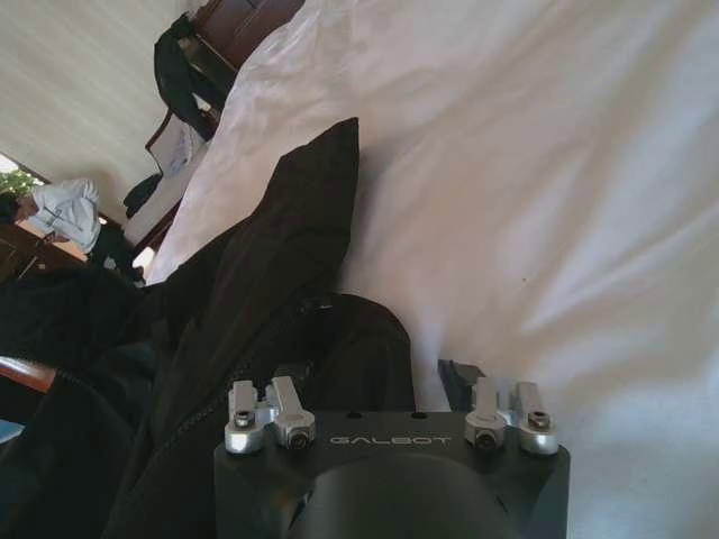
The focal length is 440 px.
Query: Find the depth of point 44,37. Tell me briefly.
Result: That's 3.15 m.
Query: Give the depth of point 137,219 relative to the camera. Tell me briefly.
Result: That's 3.54 m.
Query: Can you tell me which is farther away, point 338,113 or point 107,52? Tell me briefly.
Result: Point 107,52, by depth.
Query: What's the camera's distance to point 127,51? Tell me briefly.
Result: It's 3.21 m away.
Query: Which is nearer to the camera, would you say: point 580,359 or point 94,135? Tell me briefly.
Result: Point 580,359 is nearer the lens.
